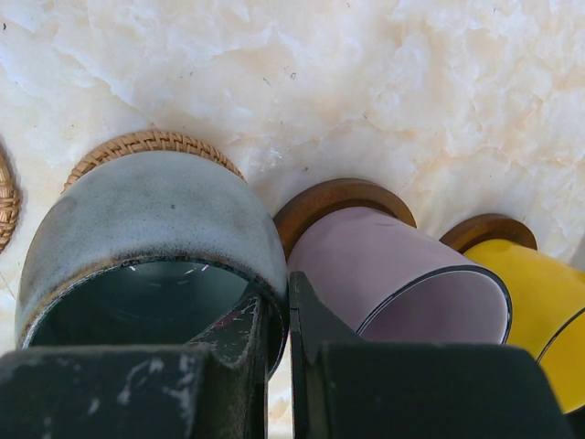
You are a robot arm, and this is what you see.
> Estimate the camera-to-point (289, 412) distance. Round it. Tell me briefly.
Looks like 27 centimeters.
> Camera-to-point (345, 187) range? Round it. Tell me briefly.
Approximately 21 centimeters.
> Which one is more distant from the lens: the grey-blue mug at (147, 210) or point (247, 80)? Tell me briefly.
Point (247, 80), I'd say.
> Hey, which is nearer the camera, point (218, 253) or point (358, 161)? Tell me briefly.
Point (218, 253).
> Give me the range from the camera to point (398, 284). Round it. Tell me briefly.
I'd estimate 13 centimeters.
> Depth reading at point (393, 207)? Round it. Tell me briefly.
22 centimeters or so.
